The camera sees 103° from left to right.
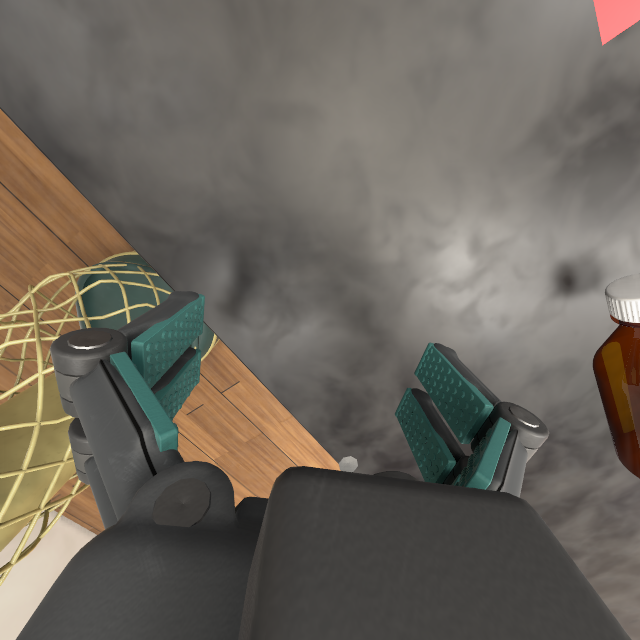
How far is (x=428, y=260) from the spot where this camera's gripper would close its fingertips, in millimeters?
95

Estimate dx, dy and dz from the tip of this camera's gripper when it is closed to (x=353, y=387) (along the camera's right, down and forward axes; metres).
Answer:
(0.030, 0.029, 0.059)

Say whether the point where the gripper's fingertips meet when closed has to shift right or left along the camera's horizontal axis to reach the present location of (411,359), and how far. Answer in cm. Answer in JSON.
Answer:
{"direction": "right", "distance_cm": 7.1}

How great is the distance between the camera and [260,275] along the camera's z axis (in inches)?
6.28

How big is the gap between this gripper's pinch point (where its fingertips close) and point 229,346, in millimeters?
75

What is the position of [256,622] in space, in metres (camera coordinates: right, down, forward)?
(-0.004, 0.021, 0.017)

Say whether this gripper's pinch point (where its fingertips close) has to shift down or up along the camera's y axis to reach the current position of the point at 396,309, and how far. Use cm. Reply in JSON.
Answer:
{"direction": "up", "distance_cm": 2.9}

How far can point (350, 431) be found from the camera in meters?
0.210

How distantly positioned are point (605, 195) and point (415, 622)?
21.8cm

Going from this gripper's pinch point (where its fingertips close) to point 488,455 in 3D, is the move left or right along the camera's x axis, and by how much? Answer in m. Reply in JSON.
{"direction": "right", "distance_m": 0.050}

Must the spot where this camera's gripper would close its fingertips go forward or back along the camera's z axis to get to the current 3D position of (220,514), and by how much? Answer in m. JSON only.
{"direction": "back", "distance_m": 0.094}

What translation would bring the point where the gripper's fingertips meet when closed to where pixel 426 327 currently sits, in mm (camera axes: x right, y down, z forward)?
(77, -17, 40)

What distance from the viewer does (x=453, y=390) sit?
0.107 m

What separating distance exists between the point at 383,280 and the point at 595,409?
0.208 metres

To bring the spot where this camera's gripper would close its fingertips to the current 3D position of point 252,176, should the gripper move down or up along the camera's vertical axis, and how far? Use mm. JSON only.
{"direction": "up", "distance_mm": 101}

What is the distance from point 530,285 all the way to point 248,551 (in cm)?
20.0

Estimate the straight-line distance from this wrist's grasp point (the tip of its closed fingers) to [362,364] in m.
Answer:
0.063

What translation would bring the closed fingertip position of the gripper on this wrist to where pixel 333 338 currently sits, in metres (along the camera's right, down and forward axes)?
(0.014, -0.009, 0.043)

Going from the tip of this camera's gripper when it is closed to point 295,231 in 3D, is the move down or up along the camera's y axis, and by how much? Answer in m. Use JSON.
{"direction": "up", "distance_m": 0.074}

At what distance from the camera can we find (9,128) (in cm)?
96.8
